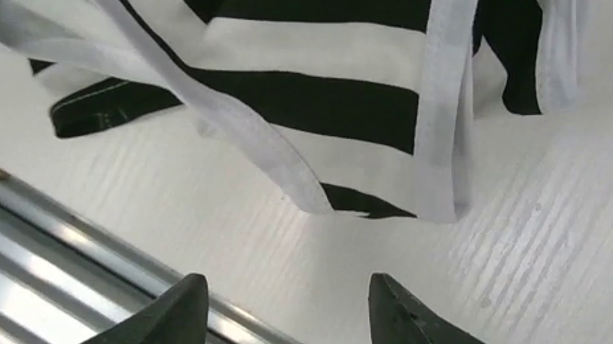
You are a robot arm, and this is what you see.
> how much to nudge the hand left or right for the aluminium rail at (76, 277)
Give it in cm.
10.9 centimetres left
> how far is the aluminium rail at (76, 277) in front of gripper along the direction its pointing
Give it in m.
0.063 metres
